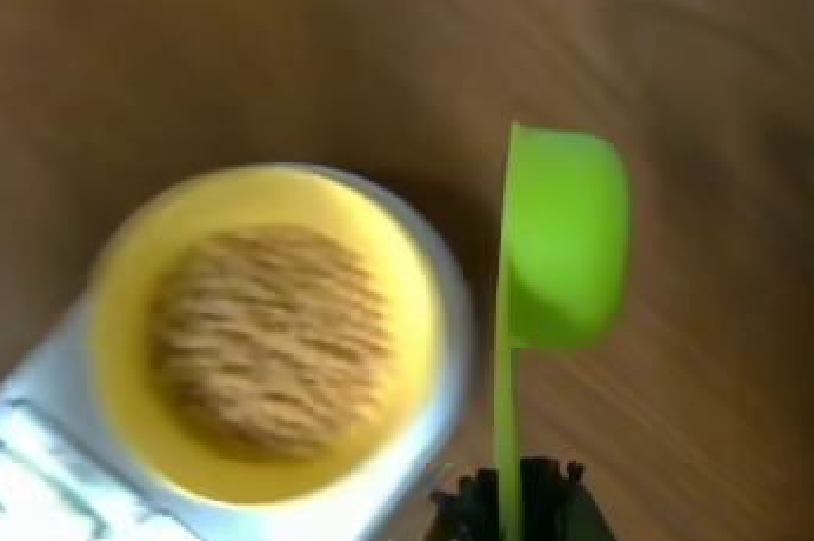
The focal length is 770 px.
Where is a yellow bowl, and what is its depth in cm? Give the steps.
Location: (121, 309)
Edges: (91, 354), (442, 312)
Size in pixels = √((442 − 91)² + (354 − 312)²) = 354 px
Actual size ≈ 12.2 cm
Distance = focal length × actual size / size in pixels = 770 × 12.2 / 354 = 26.5 cm
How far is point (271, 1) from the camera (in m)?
0.370
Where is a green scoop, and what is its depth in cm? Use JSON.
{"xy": [558, 236], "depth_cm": 12.9}
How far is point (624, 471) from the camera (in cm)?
36.6
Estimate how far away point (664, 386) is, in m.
0.375
